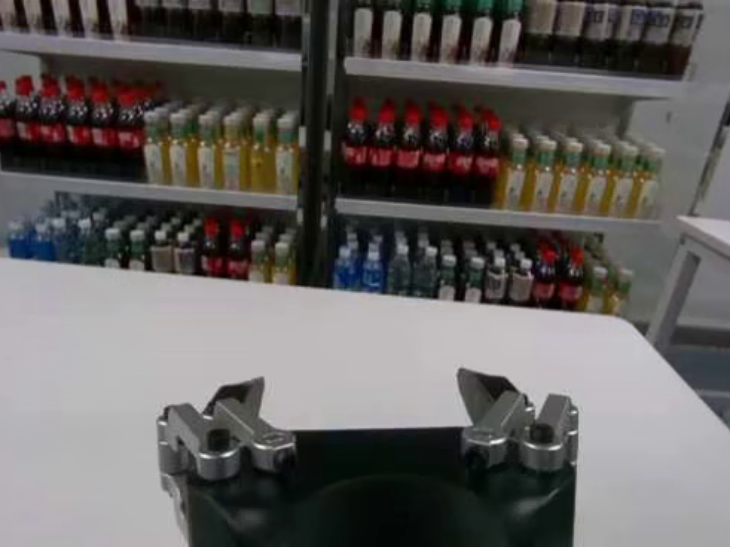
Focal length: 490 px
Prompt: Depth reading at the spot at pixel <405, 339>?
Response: 0.57 metres

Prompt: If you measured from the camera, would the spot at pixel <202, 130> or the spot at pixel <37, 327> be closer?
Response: The spot at pixel <37, 327>

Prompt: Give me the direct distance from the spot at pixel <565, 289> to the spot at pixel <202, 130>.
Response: 1.11 metres

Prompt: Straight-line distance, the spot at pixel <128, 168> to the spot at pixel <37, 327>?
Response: 0.97 metres

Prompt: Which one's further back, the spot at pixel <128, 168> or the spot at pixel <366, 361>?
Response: The spot at pixel <128, 168>

